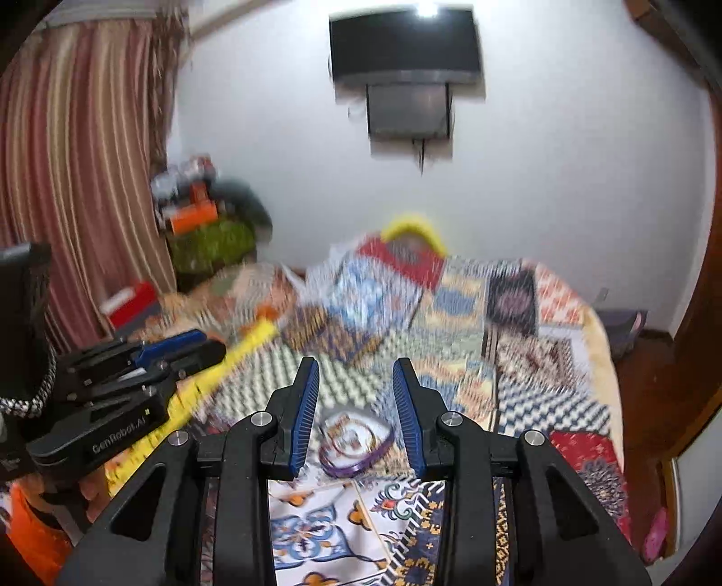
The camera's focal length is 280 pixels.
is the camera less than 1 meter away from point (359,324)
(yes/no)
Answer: Yes.
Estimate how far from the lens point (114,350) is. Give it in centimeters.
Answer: 13.5 centimeters.
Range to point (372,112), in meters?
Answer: 1.125 meters.
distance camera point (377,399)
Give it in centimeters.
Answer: 39.5 centimeters.
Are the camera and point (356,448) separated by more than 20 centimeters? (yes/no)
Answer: Yes.
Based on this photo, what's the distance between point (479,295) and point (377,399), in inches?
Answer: 18.7 inches.
